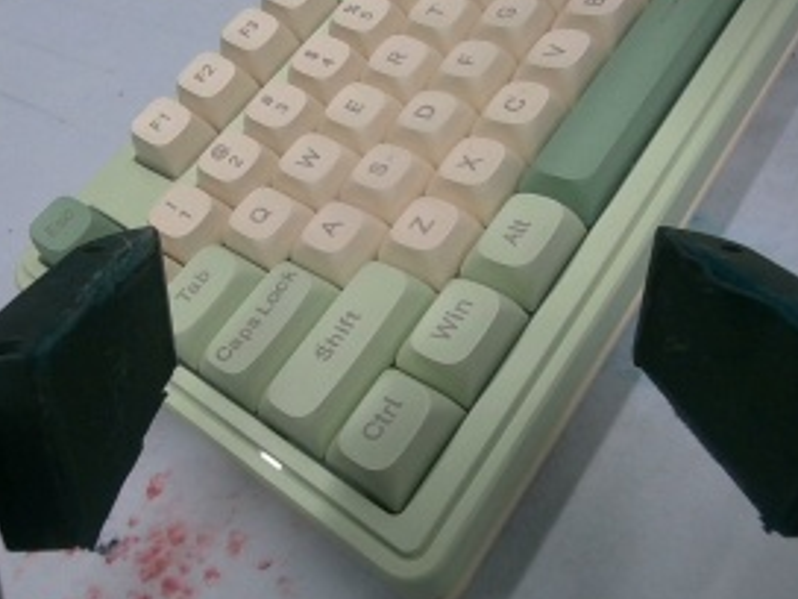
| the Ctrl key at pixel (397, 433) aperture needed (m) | 0.017 |
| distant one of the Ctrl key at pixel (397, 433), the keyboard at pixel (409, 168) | keyboard |
